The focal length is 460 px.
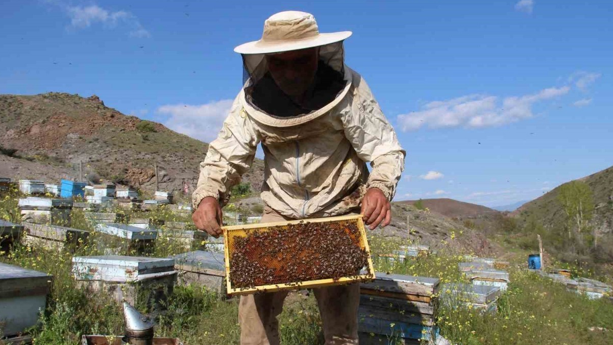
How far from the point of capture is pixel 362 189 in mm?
3025

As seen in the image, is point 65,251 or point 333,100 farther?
point 65,251

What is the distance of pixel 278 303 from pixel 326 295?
332 mm

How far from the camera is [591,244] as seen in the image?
93.1 feet

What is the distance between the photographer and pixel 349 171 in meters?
2.96

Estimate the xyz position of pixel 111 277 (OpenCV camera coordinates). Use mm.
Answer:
(-1928, 1037, 4602)

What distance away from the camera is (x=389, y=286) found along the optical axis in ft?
14.6

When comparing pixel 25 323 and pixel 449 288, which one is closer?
pixel 25 323

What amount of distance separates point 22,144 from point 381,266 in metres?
46.9

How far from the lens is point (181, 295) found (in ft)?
17.1

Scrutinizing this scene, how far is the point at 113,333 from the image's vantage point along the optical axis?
406 centimetres

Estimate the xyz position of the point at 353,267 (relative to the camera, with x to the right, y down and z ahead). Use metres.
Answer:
(0.26, 0.52, 2.54)

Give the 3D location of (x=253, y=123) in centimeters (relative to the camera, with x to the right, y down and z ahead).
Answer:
(-34, -31, 293)

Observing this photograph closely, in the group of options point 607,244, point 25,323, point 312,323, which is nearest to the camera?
point 25,323

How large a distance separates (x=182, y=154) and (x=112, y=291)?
39723 millimetres

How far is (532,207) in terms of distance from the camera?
191 feet

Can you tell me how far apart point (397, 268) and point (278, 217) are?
3.90m

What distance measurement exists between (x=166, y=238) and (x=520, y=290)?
590 centimetres

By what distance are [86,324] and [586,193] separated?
44.9m

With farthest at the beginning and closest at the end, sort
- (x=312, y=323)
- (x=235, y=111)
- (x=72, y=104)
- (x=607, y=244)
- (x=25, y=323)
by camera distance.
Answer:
(x=72, y=104), (x=607, y=244), (x=312, y=323), (x=25, y=323), (x=235, y=111)

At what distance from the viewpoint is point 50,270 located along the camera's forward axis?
15.5ft

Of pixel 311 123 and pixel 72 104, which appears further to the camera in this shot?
pixel 72 104

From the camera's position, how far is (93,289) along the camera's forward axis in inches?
181
